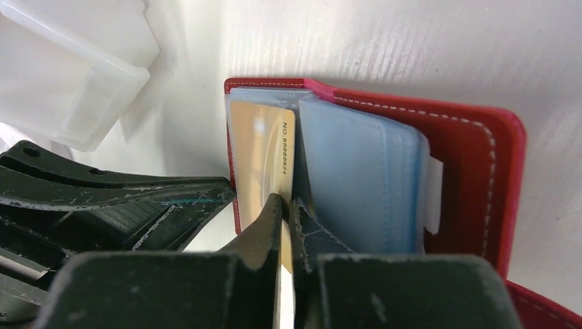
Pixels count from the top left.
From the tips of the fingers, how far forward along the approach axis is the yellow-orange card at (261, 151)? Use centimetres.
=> 2.2
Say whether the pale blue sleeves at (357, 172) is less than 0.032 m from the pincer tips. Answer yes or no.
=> no
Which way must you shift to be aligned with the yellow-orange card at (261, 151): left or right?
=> left
